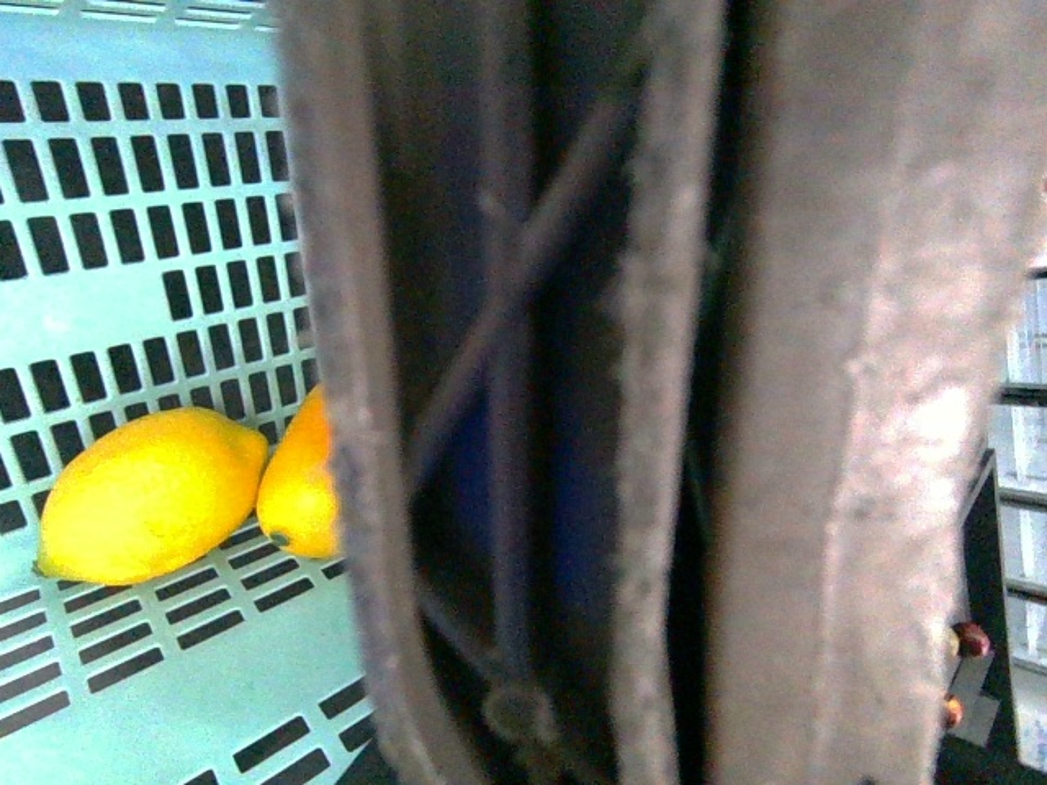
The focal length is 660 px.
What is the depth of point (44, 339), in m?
0.250
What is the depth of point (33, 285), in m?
0.244
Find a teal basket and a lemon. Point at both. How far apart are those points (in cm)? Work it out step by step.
Teal basket: at (154, 293), depth ≈ 27.1 cm
Lemon: at (166, 486), depth ≈ 24.6 cm
Difference across the image ≈ 8.0 cm
Depth difference = 27.1 − 24.6 = 2.5 cm
Total distance = √(difference across the image² + depth difference²) = √(8.0² + 2.5²) = 8.4 cm
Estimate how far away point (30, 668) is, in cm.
22.3
